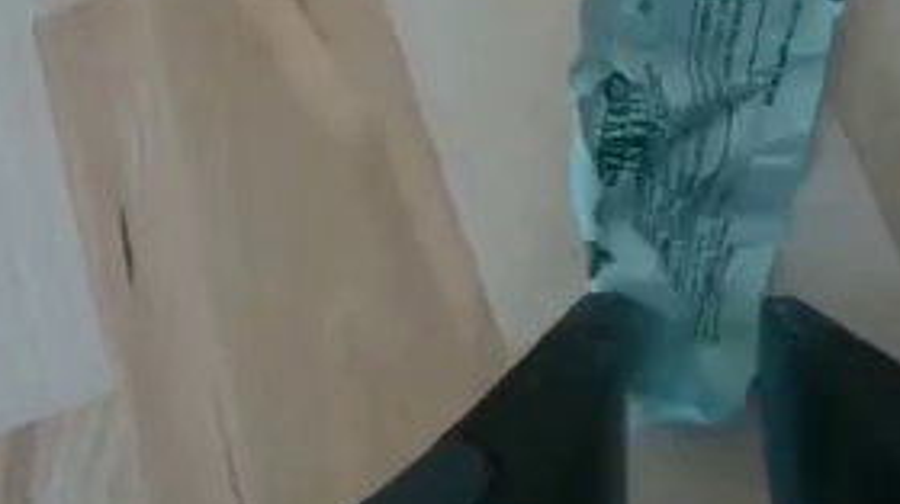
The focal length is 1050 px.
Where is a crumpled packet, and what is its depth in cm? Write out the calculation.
Location: (686, 345)
Endpoints: (573, 133), (799, 186)
Size in pixels = sqrt((799 - 573)^2 + (186 - 133)^2) = 232 px
Actual size ≈ 2.4 cm
Depth = focal length * actual size / size in pixels = 1050 * 2.4 / 232 = 10.9 cm
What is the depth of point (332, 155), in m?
0.121
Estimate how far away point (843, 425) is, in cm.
7.7
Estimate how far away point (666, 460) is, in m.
0.109
